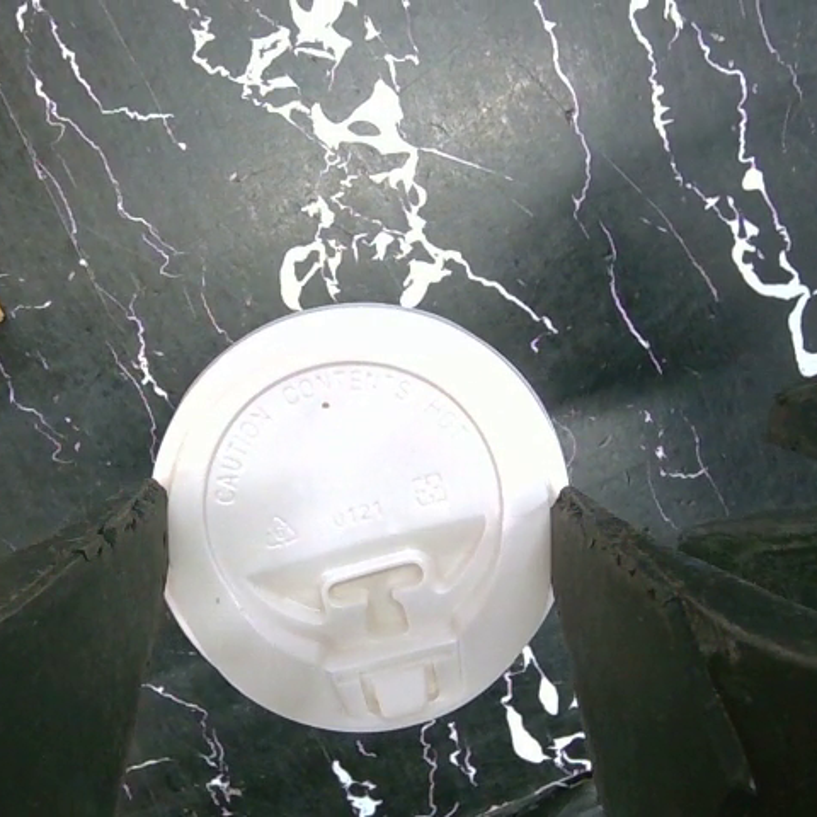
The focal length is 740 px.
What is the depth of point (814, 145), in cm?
23.6
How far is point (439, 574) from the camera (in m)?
0.148
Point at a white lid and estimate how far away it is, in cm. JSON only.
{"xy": [342, 462], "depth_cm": 14.5}
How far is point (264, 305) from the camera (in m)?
0.236
